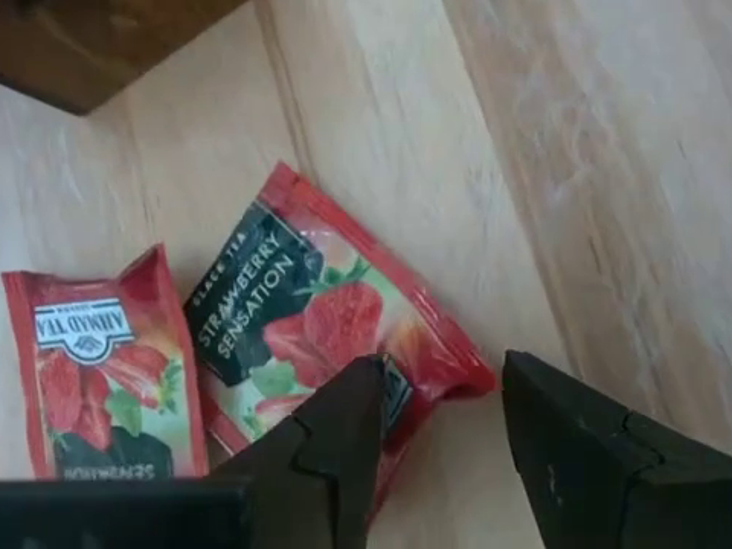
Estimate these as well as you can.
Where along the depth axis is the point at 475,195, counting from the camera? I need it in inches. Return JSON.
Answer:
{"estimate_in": 4.2}
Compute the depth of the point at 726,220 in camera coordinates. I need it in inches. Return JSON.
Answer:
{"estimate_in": 3.6}
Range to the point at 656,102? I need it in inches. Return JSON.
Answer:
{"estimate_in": 3.8}
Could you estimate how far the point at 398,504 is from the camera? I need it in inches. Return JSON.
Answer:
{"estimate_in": 4.3}
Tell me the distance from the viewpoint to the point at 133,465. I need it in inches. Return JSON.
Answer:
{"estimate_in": 5.0}
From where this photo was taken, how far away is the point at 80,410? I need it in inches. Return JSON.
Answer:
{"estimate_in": 5.2}
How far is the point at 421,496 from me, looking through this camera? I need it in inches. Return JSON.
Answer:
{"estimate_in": 4.2}
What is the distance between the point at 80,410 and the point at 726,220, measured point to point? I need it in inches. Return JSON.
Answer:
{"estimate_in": 6.2}
